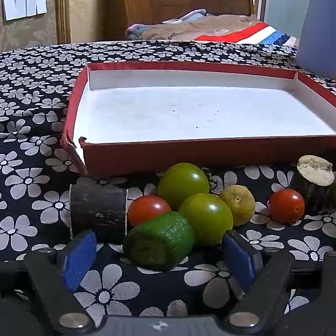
Planning a pinch grasp on the dark cylinder at (97, 212): how wide is it in inches?
1.3 inches, roughly.
Is the bed headboard at (178, 5) or is the dark cylinder at (97, 212) the farther one from the camera?
The bed headboard, it's more distant.
Roughly how far is the green chunk at (158, 244) from the bed headboard at (178, 5) in the actual scene in inches?
Looks like 63.1 inches.
